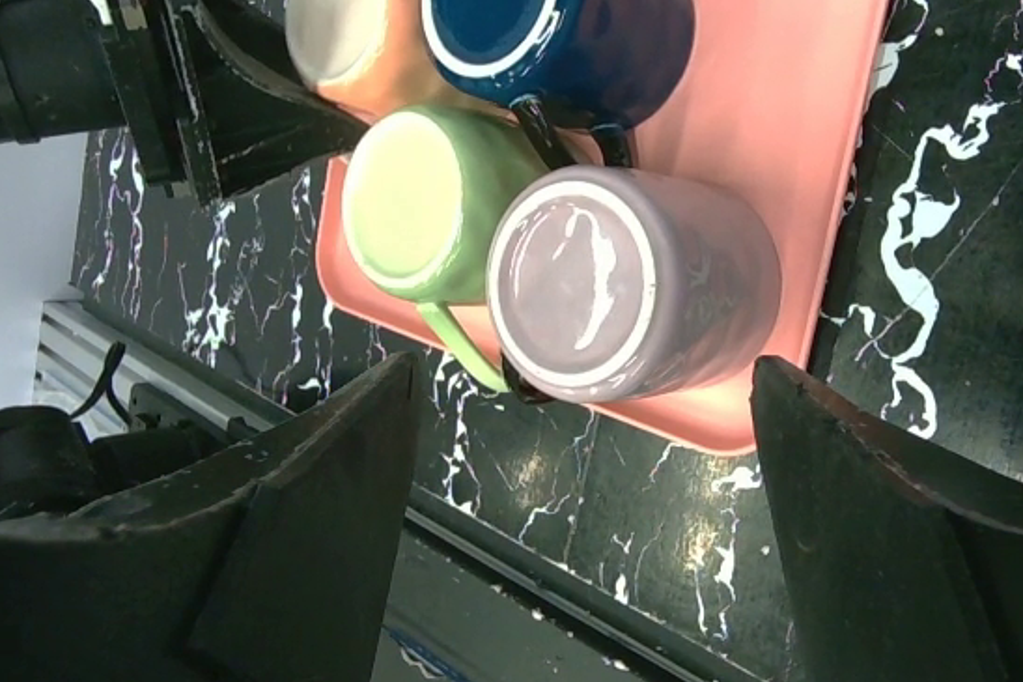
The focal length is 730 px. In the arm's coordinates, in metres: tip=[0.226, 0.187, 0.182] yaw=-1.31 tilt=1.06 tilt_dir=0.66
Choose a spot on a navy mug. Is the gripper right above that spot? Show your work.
Navy mug: pixel (547, 4)
Going straight down, the gripper lands at: (835, 344)
Error right in the picture ≈ -0.071 m
Error up in the picture ≈ 0.122 m
Picture right, in the arm's axes = (cos(yaw), sin(yaw)) = (cos(-1.31), sin(-1.31)) = (0.258, -0.966)
Picture up, in the arm's axes = (-sin(yaw), cos(yaw)) = (0.966, 0.258)
Move = error right · picture right + error up · picture up = -0.071 · (0.258, -0.966) + 0.122 · (0.966, 0.258) = (0.100, 0.100) m
Goal = tip + move = (0.226, 0.187) + (0.100, 0.100) = (0.326, 0.287) m
Length of the move = √(0.100² + 0.100²) = 0.141 m
Lined up (within 0.02 m)? 0.141 ≥ 0.02, so no
